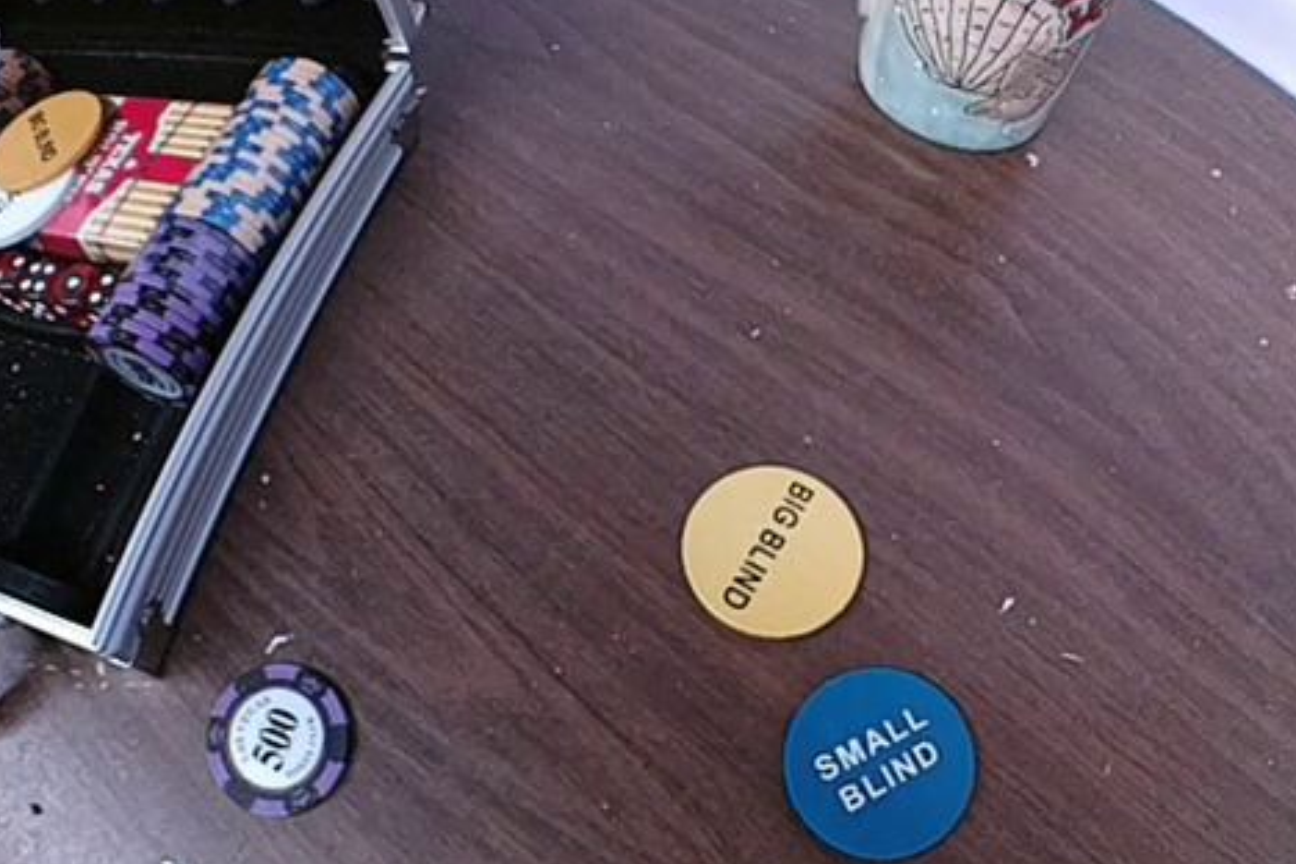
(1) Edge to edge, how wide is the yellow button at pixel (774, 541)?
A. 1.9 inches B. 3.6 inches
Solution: A. 1.9 inches
